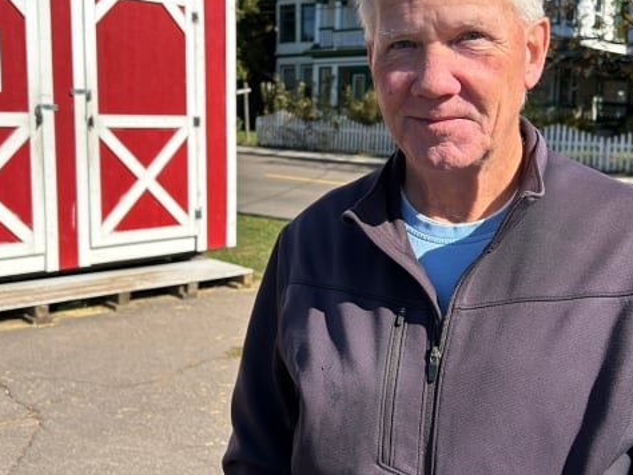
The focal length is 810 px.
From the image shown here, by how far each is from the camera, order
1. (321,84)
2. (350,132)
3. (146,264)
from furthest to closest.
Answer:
(321,84) → (350,132) → (146,264)

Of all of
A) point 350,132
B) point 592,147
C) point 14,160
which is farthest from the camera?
point 350,132

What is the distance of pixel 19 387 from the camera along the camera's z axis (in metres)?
4.87

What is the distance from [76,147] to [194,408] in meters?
3.03

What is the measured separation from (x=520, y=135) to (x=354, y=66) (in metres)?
33.2

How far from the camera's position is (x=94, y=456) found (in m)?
4.00

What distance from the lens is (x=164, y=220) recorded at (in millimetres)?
7531

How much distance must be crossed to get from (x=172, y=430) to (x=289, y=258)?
9.51 feet

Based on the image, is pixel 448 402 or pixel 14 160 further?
pixel 14 160

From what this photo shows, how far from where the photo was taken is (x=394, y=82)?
62.6 inches

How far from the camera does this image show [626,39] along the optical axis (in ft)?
75.6

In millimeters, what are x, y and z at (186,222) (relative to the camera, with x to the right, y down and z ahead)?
(-1247, -147, 7730)

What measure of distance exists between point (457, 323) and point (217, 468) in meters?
2.79

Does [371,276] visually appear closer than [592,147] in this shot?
Yes

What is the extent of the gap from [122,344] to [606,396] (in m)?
4.81

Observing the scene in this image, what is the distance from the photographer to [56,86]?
6.56 meters

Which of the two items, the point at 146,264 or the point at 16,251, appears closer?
the point at 16,251

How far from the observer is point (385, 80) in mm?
1610

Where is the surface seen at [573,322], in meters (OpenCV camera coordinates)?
(0.44, 0.15, 1.39)

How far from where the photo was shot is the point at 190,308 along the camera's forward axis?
6793 mm

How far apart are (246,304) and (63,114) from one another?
7.24 ft

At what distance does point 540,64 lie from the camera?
5.49 feet

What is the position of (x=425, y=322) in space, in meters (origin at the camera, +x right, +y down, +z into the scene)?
(0.20, 0.16, 1.48)
